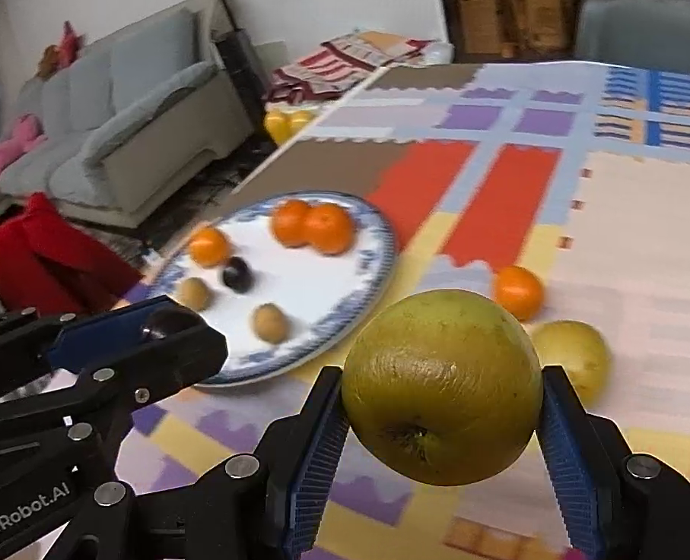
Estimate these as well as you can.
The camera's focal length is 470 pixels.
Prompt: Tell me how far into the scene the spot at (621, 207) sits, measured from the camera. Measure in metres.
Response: Somewhere near 0.323 metres.

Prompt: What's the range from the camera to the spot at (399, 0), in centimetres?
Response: Depth: 151.8 centimetres.

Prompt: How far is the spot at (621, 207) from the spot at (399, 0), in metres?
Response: My estimate is 1.546 metres.

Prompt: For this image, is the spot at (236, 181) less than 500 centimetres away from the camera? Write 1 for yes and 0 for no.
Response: 1

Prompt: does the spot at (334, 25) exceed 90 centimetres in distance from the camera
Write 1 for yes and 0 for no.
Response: 1

